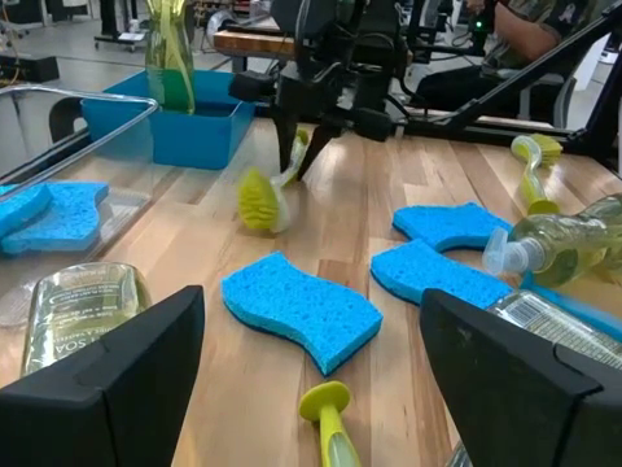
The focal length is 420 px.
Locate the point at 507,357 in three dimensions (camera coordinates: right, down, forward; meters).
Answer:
(0.034, 0.022, 0.076)

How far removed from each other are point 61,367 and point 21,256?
1.083 feet

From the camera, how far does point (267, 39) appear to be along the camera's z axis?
5.448 feet

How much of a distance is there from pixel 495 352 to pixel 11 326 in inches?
12.10

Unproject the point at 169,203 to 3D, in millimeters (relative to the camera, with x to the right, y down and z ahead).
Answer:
(-152, -33, 438)

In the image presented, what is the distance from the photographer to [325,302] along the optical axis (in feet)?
0.996

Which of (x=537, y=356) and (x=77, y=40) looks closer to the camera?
(x=537, y=356)

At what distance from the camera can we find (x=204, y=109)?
71.7cm

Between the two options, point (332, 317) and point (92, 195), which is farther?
point (92, 195)

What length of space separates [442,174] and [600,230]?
23.0cm

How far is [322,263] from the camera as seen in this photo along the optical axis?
0.372m

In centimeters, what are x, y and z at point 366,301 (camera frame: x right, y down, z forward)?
(3.9, 5.0, 30.9)

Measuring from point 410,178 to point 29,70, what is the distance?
417.2 centimetres

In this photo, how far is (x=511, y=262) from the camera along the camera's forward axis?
348 mm

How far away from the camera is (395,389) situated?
0.869 feet

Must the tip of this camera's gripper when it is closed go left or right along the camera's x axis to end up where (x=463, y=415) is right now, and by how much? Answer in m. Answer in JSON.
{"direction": "right", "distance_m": 0.029}

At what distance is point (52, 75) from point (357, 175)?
13.816 ft

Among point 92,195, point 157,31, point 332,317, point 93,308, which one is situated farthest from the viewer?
point 157,31

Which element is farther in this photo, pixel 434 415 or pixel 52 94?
pixel 52 94

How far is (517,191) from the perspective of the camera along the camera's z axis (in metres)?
0.555

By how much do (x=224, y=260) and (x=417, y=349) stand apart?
0.173 meters

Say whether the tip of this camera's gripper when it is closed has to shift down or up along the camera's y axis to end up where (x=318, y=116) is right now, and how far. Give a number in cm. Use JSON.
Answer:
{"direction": "up", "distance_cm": 13.5}

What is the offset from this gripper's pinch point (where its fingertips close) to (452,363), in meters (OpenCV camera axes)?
(0.028, 0.009, -0.017)

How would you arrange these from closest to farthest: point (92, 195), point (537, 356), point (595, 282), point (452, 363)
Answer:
point (537, 356) → point (452, 363) → point (92, 195) → point (595, 282)

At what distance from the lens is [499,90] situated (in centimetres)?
67.8

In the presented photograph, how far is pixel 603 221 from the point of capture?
39.0 cm

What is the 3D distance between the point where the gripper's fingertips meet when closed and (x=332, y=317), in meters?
0.185
